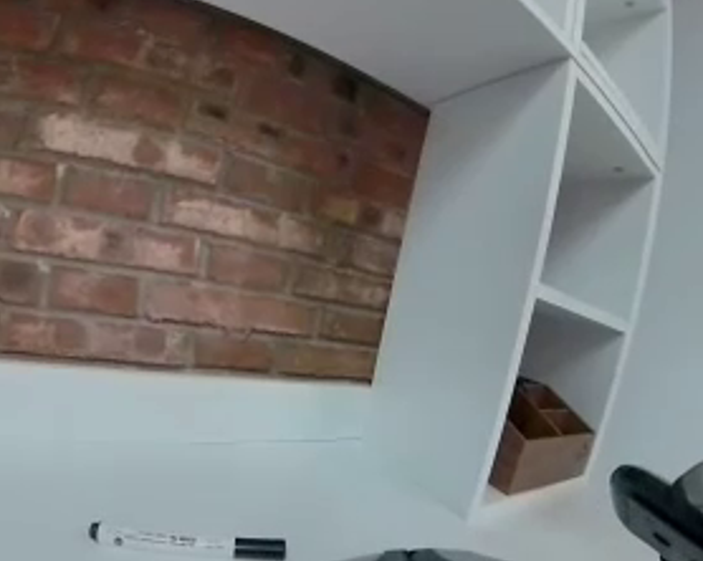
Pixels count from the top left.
- I'd like to know how much farther the spot at [287, 72] is than the spot at [524, 478] from where the camera is. Measure in cm. Leave out the unit.
= 15.1
- What's the depth to the spot at [117, 398]? Measure in cm. Leave out the unit.
= 38.5
- how far the spot at [701, 233] from the spot at [524, 478]
Measure in cm. Leave out the unit.
= 44.7
- Please report the distance between the lens and the spot at [585, 547]. Measure in cm. Leave out the unit.
= 29.0
